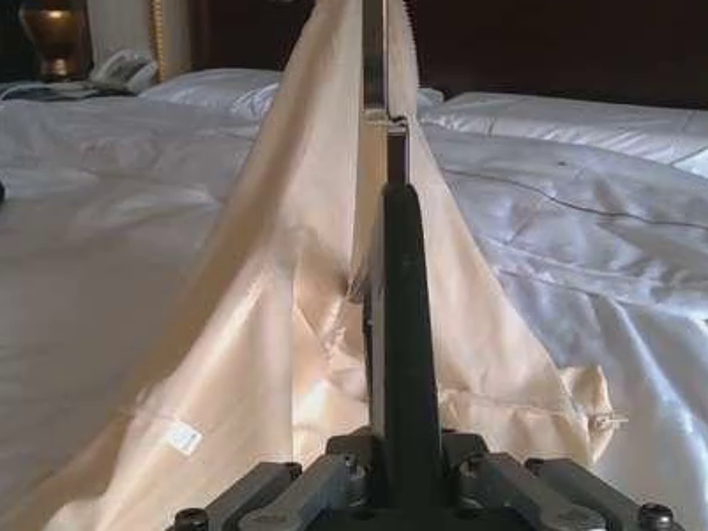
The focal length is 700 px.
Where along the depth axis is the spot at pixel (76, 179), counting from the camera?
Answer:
1.237 m
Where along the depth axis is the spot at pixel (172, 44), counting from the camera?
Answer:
2.542 m
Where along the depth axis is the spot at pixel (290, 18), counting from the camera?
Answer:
2.193 m
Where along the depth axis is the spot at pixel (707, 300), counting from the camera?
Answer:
0.717 m
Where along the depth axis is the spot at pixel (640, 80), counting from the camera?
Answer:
1.709 m
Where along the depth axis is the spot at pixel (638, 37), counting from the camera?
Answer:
1.682 m
